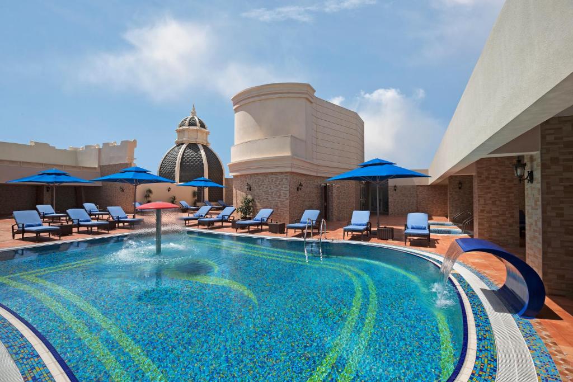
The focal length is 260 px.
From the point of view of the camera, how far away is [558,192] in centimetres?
436

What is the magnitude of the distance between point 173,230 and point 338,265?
11197 mm

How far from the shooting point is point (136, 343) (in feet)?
10.5

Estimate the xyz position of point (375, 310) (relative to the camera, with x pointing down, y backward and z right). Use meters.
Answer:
(1.91, -4.11, 1.42)

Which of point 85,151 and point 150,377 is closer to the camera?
point 150,377

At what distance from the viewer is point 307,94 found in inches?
593

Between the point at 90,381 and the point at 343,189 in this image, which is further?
the point at 343,189

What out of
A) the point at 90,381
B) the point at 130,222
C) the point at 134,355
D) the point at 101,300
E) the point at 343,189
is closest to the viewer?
the point at 90,381

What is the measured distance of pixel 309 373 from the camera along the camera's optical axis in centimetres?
262

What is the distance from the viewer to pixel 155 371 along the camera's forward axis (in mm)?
2689

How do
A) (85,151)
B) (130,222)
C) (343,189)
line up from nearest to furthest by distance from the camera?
(130,222)
(343,189)
(85,151)

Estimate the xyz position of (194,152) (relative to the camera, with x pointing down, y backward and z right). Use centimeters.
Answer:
(-461, -3112, -1115)

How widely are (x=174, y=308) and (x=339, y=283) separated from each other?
3182mm

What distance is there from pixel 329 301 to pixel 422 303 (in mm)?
1528

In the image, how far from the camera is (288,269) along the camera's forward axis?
252 inches

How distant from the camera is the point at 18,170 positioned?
18.7m

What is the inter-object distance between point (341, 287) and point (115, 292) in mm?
4357

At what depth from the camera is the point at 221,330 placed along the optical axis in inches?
136

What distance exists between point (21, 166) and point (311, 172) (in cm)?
2115

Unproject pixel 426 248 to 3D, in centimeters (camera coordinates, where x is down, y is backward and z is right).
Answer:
(187, -832, 454)

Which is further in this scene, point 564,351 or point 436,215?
point 436,215

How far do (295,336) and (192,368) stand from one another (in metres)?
1.26

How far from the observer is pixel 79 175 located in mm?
21312
